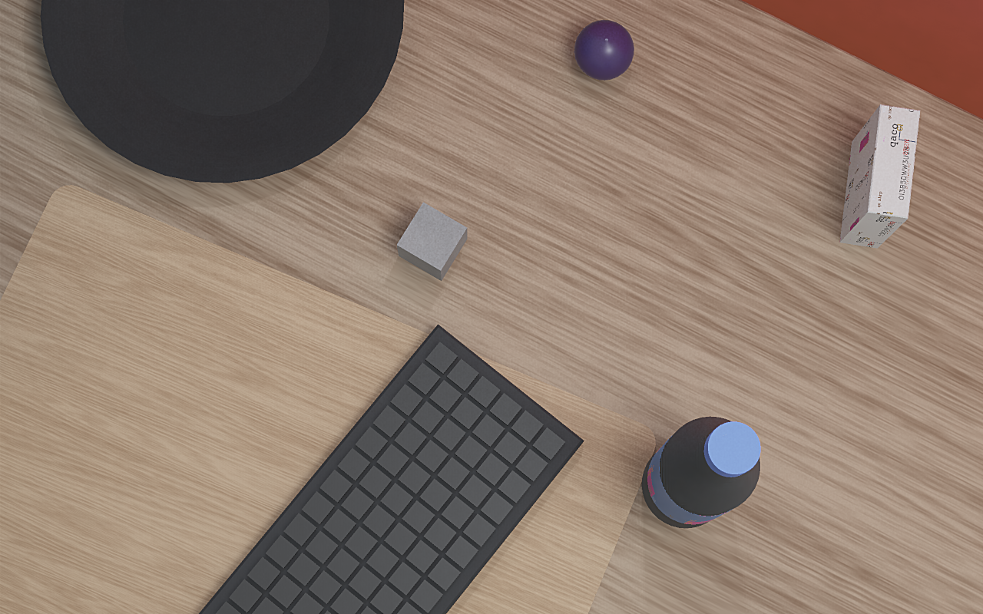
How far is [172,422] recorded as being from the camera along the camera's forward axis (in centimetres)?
124.3

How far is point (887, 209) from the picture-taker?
1.19 metres

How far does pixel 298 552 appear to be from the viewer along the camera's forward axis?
121.3 centimetres

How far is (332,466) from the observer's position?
122.4 cm

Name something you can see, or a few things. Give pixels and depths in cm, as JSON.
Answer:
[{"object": "bottle", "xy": [702, 472], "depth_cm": 105.6}, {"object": "box", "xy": [880, 176], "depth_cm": 119.0}]

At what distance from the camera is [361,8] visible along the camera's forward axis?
1290 mm

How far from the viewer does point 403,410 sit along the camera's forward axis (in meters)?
1.23

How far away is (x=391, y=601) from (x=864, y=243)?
41.6 cm

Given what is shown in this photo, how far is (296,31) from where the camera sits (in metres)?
1.29

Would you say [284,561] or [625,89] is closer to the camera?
[284,561]

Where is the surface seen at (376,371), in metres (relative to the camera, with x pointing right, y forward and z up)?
(-0.080, 1.252, -0.045)

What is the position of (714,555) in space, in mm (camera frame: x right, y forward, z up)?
(154, 1231, -171)

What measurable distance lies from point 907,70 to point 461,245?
1.407 feet

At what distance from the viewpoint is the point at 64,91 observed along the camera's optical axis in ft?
4.14

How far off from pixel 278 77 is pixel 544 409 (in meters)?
0.31

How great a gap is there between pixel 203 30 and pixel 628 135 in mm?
317
